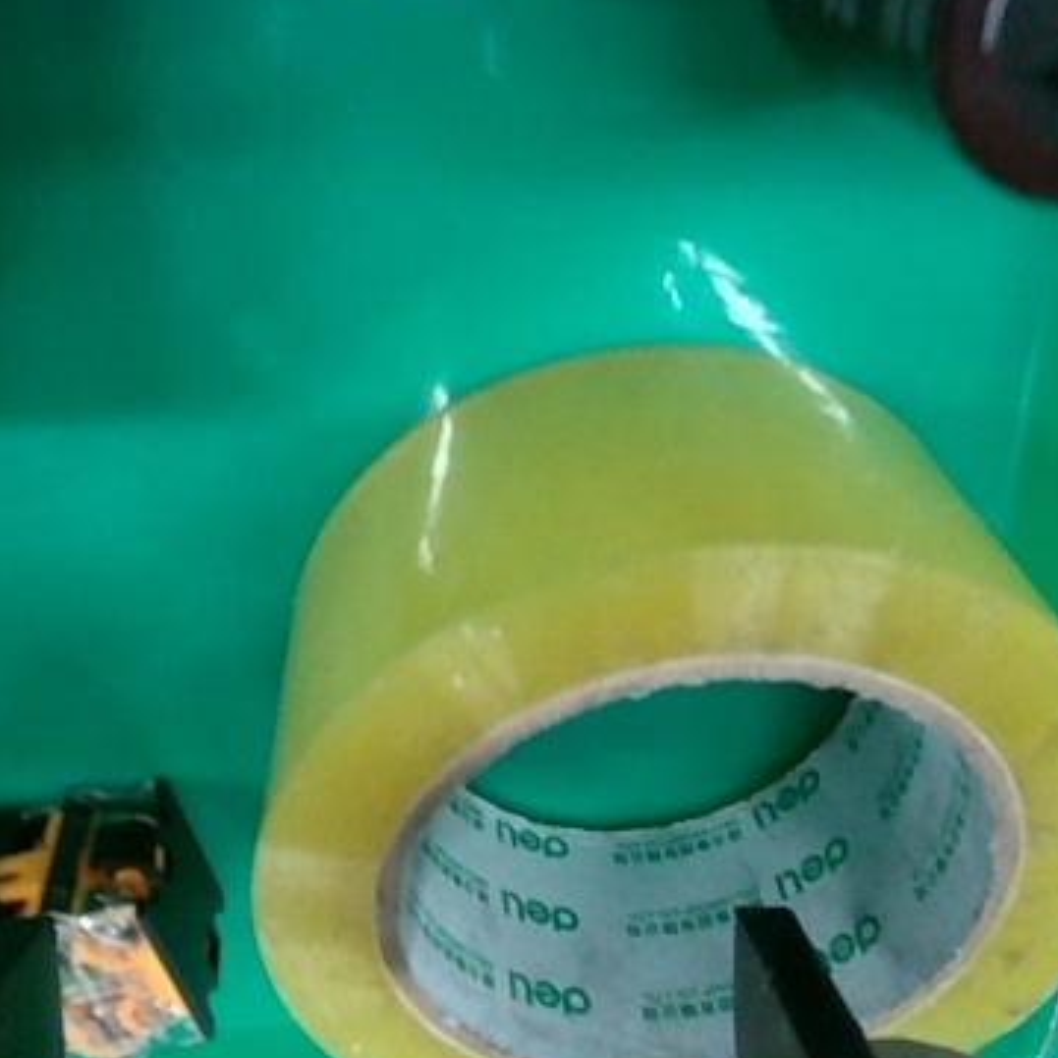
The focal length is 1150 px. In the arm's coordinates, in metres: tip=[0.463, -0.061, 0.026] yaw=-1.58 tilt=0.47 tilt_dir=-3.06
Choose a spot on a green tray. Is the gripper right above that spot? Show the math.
Green tray: at (278, 187)
Where the gripper would land: (403, 933)
Error right in the image ≈ -0.010 m
Error up in the image ≈ 0.100 m
Image right, in the arm's axes = (cos(yaw), sin(yaw)) = (cos(-1.58), sin(-1.58)) = (-0.009, -1.000)
Image up, in the arm's axes = (-sin(yaw), cos(yaw)) = (1.000, -0.009)
Move = error right × image right + error up × image up = -0.010 × (-0.009, -1.000) + 0.100 × (1.000, -0.009) = (0.100, 0.009) m
Target = tip + move = (0.463, -0.061) + (0.100, 0.009) = (0.563, -0.052) m
Length of the move = √(0.100² + 0.009²) = 0.100 m
Lined up (within 0.02 m)? 0.100 ≥ 0.02, so no
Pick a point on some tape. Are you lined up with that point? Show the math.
Tape: at (626, 526)
Where the gripper would land: (403, 933)
Error right in the image ≈ 0.026 m
Error up in the image ≈ 0.075 m
Image right, in the arm's axes = (cos(yaw), sin(yaw)) = (cos(-1.58), sin(-1.58)) = (-0.009, -1.000)
Image up, in the arm's axes = (-sin(yaw), cos(yaw)) = (1.000, -0.009)
Move = error right × image right + error up × image up = 0.026 × (-0.009, -1.000) + 0.075 × (1.000, -0.009) = (0.075, -0.027) m
Target = tip + move = (0.463, -0.061) + (0.075, -0.027) = (0.538, -0.088) m
Length of the move = √(0.075² + (-0.027)²) = 0.080 m
Lined up (within 0.02 m)? 0.080 ≥ 0.02, so no
